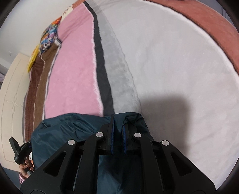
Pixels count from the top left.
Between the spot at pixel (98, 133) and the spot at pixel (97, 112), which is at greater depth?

the spot at pixel (97, 112)

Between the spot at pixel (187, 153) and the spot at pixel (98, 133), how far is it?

0.166m

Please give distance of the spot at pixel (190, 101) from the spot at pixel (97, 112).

0.214m

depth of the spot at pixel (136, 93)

0.195m

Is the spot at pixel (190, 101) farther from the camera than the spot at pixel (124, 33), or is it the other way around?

the spot at pixel (124, 33)

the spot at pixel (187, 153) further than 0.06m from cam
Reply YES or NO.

YES

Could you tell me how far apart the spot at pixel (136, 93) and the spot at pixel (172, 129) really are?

0.106m

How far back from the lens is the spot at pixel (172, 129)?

0.141m

